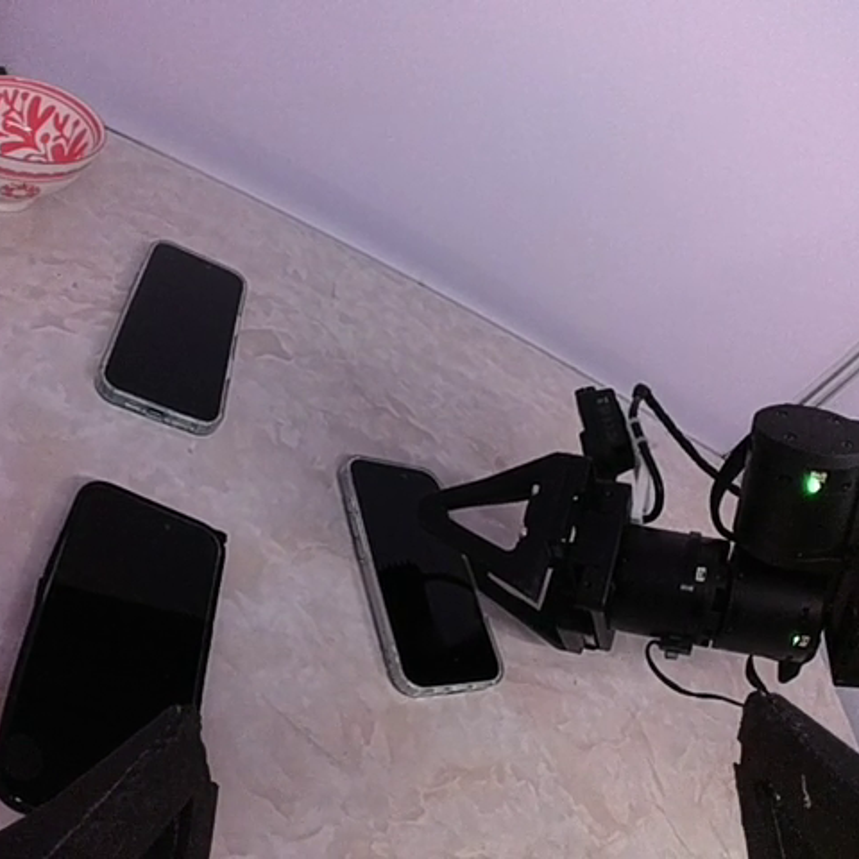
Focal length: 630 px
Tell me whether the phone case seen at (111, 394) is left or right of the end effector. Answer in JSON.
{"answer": "left"}
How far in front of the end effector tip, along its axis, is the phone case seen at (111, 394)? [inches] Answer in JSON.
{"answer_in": 8.3}
